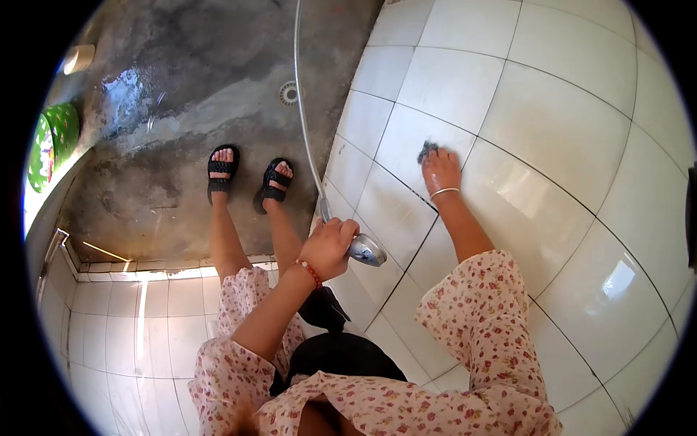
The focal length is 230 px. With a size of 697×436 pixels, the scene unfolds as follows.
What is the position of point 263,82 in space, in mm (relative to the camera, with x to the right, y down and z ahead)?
(-369, -497, 650)

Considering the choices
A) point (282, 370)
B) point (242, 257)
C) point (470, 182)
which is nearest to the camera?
point (282, 370)

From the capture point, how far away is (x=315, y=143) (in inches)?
36.81

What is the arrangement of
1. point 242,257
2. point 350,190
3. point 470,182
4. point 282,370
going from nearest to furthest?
1. point 282,370
2. point 470,182
3. point 242,257
4. point 350,190

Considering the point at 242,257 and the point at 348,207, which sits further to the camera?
the point at 348,207

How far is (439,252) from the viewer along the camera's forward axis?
0.526 metres

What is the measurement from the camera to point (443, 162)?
43.7cm

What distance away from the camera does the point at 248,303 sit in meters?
0.395

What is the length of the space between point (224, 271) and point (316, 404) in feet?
1.508

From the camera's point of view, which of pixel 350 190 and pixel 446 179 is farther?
pixel 350 190

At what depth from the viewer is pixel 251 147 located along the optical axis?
0.786 m

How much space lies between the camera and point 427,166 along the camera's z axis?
1.487ft

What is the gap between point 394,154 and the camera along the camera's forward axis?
24.65 inches

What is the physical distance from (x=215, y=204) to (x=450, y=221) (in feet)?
2.345

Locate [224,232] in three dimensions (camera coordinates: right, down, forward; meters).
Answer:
(-0.419, 0.044, 0.578)

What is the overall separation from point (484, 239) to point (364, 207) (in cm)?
45.6

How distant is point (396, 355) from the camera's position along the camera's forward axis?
2.131ft

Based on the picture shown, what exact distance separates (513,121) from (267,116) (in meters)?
0.804

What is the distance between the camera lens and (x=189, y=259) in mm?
864

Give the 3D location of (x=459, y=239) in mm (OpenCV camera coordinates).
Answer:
(176, 40, 389)

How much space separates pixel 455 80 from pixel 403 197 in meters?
0.340

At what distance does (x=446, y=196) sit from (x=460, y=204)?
0.120ft
